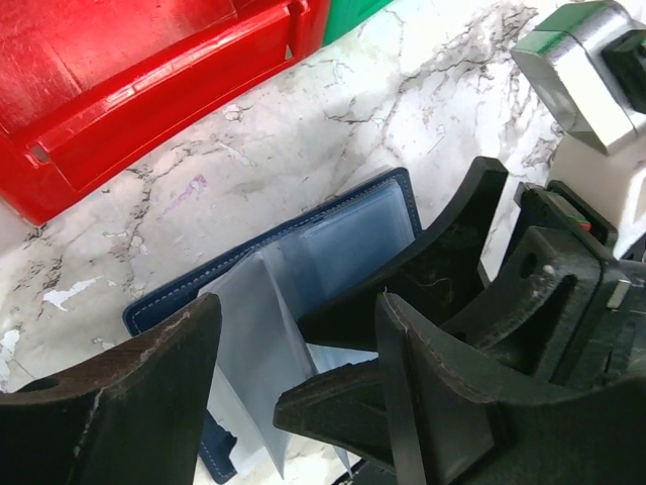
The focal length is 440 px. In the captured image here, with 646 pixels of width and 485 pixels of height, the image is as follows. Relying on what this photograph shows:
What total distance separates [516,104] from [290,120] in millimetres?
175

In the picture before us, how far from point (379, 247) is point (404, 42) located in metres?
0.110

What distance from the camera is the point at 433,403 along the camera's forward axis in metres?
0.080

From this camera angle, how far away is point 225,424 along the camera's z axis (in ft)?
0.667

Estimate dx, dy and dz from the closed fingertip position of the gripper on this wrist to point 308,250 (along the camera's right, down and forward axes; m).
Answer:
(0.001, -0.017, 0.066)

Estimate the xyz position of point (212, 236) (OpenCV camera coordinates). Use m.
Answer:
(-0.049, -0.002, 0.192)

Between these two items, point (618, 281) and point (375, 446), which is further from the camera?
point (375, 446)

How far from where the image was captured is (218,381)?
195mm

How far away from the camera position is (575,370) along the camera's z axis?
5.22 inches

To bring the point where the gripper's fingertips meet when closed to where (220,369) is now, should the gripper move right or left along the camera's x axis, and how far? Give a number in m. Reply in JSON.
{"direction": "left", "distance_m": 0.038}

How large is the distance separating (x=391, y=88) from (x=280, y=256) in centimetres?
10.8

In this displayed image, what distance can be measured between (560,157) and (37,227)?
0.194m

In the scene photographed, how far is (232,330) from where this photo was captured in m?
0.194

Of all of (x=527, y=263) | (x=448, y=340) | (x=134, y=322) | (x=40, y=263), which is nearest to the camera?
(x=448, y=340)

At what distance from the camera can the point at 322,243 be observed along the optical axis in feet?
0.714

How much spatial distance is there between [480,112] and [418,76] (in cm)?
5.8

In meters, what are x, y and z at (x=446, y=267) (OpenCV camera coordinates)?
(0.055, 0.011, 0.195)

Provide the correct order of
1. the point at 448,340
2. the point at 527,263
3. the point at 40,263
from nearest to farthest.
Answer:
the point at 448,340 → the point at 527,263 → the point at 40,263

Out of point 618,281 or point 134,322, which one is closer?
point 618,281

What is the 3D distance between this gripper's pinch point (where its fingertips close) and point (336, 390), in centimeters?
3.7

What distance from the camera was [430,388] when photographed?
82 millimetres

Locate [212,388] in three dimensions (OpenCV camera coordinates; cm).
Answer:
(-5.0, 6.6, 19.5)

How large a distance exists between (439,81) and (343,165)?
8.2cm

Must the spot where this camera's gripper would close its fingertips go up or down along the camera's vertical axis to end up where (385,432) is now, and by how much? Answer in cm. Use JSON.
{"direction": "down", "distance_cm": 5.2}

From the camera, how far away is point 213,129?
0.606 ft

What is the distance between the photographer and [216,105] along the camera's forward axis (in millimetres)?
151

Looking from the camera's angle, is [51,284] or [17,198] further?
[51,284]
